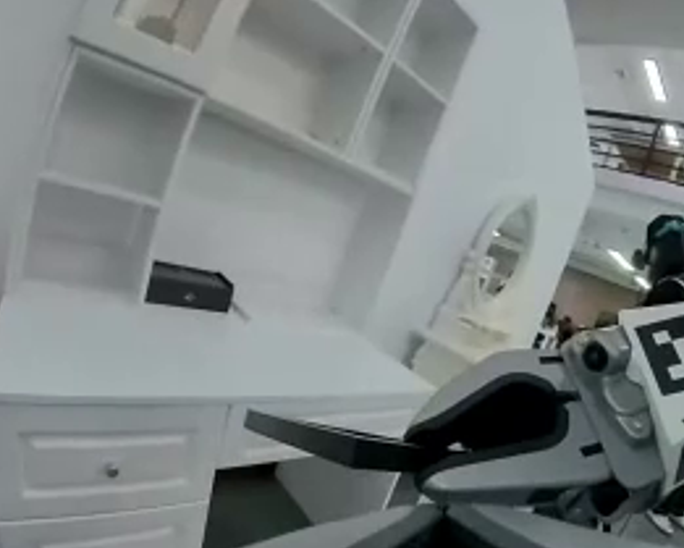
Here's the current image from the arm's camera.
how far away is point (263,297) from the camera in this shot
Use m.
Around 1.355 m.
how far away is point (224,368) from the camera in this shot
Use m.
Around 0.790 m.
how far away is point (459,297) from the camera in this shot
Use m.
Around 1.957 m.
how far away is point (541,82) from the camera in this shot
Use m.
Around 1.856 m.
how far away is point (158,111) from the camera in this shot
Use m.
Around 1.009 m.
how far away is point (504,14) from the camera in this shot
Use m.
Around 1.540 m.
